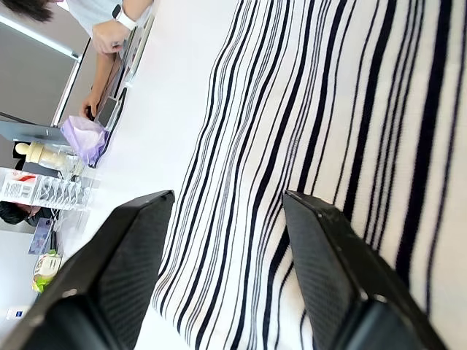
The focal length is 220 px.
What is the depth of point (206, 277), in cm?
13.6
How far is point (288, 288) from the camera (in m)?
0.093
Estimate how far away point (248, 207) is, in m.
0.123
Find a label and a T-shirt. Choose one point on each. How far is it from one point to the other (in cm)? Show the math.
Label: at (20, 182), depth: about 44.5 cm
T-shirt: at (90, 12), depth: about 80.1 cm
Difference across the image: about 63.9 cm
Depth difference = 80.1 - 44.5 = 35.6 cm
Distance = sqrt(difference across the image^2 + depth difference^2) = sqrt(63.9^2 + 35.6^2) = 73.1 cm
